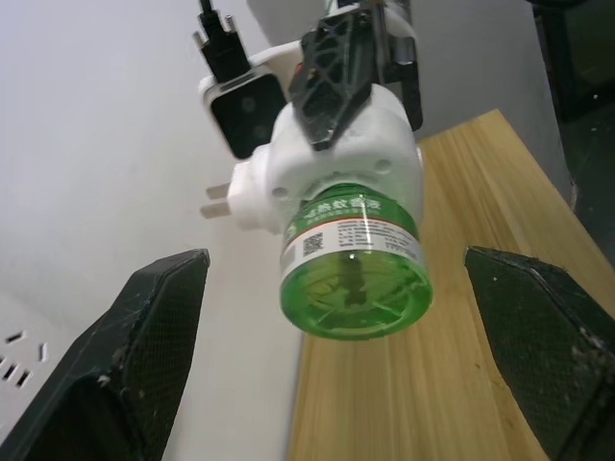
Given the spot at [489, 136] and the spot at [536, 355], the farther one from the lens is the spot at [489, 136].
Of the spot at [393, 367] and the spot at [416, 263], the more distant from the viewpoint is the spot at [393, 367].
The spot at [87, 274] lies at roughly 26 centimeters from the camera.
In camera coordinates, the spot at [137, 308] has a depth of 7 centimeters.
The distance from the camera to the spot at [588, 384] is 6 centimeters.
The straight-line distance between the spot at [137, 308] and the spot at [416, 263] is 7 centimeters.
